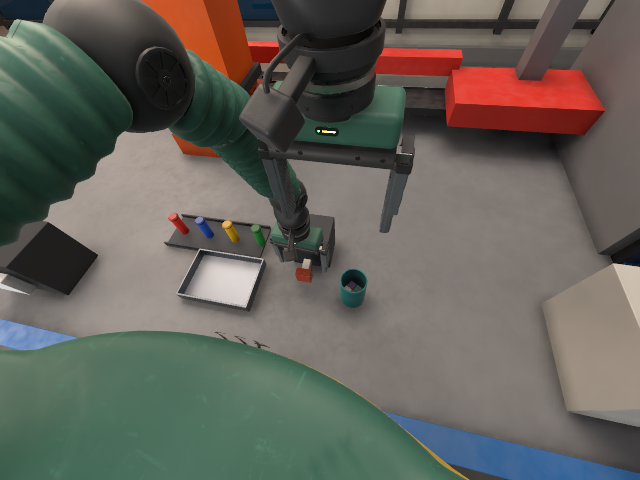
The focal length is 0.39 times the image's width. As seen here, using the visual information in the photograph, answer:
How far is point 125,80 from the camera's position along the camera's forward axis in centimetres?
17.8

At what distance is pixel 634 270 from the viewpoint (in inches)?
19.59

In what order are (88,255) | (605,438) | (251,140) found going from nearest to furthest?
(251,140), (605,438), (88,255)

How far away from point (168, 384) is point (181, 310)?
1.992ft

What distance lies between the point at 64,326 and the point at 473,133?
4.982 feet

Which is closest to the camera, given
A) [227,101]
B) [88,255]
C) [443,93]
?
[227,101]

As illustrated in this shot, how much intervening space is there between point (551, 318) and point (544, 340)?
0.182 ft

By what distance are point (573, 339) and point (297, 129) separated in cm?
75.0

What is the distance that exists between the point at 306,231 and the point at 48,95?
0.444 m

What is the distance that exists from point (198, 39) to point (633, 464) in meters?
1.447

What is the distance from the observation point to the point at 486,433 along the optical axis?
555 mm

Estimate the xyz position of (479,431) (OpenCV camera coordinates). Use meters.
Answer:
(0.332, 0.398, 0.557)

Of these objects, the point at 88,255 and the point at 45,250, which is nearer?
the point at 45,250

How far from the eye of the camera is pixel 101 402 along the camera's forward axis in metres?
0.203

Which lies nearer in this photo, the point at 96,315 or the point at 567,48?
the point at 96,315

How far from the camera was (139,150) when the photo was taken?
115.8 cm

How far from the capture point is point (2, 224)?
0.516 ft

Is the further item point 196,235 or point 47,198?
point 196,235

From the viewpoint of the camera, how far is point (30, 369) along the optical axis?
222 mm

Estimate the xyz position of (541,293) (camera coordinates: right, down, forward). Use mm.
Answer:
(583, 141, 706)

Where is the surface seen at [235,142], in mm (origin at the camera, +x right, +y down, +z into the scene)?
(-94, -109, 299)

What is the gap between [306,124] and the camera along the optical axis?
20.8 cm

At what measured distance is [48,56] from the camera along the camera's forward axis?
0.155m
